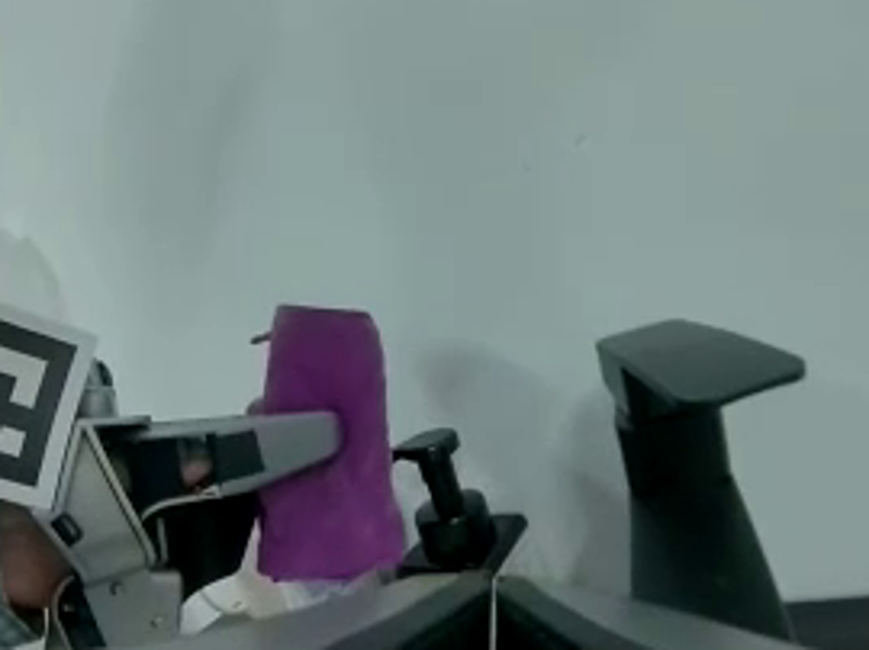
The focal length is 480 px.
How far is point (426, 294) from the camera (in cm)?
30.5
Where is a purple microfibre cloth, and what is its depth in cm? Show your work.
Position in the image: (333, 522)
Opposite edges: (331, 310), (331, 577)
Apparent span = 577 − 310 = 267 px
Physical span ≈ 13.8 cm
Depth = focal length × physical span / apparent span = 480 × 13.8 / 267 = 24.8 cm
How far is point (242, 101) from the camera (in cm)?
34.2
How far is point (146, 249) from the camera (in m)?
0.45
